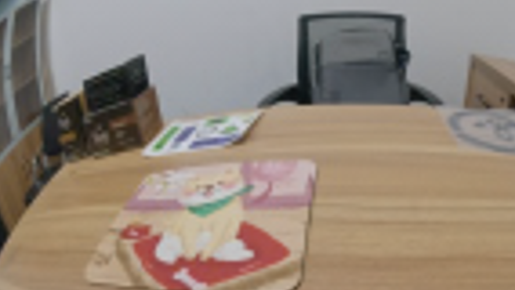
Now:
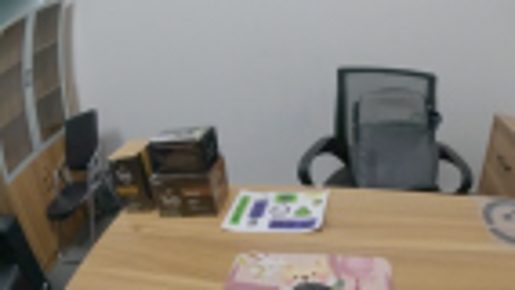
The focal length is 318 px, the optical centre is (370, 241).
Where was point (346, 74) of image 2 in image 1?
[308, 21]
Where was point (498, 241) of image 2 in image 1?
[467, 145]
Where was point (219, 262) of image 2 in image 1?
[129, 186]
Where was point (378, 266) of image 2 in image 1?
[302, 169]
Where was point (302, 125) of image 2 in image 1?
[271, 83]
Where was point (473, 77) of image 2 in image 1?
[448, 24]
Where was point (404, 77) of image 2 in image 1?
[369, 20]
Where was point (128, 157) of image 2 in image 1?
[68, 102]
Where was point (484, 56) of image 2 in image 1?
[459, 2]
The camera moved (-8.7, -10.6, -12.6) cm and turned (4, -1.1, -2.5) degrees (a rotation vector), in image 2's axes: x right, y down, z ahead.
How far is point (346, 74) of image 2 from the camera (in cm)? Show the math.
Match in image 1: (308, 21)
Lens distortion: too large to triangulate
Depth ≈ 119.8 cm
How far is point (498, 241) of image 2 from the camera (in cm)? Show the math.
Match in image 1: (467, 145)
Lens distortion: too large to triangulate
Depth ≈ 58.1 cm
